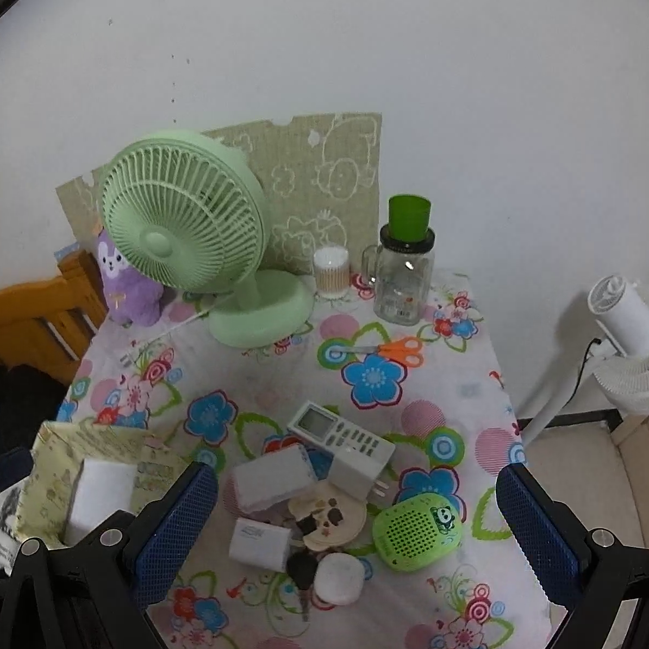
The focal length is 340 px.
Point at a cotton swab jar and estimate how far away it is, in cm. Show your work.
Position in the image: (331, 273)
Edge pixels: (313, 271), (349, 271)
Apparent size = 349 - 313 = 36 px
Real size ≈ 5.6 cm
Depth = focal length × real size / apparent size = 340 × 5.6 / 36 = 52.9 cm
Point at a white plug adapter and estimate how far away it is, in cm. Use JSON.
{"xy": [357, 474], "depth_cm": 31.3}
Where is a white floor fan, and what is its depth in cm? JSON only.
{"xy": [642, 341], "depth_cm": 44.9}
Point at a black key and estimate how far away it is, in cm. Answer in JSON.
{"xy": [303, 572], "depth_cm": 28.7}
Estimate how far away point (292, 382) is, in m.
0.43
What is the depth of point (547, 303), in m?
0.65
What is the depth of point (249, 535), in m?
0.29
